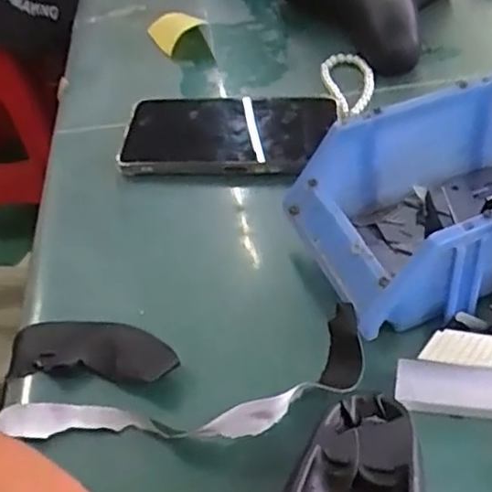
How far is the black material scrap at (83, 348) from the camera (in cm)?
37.2
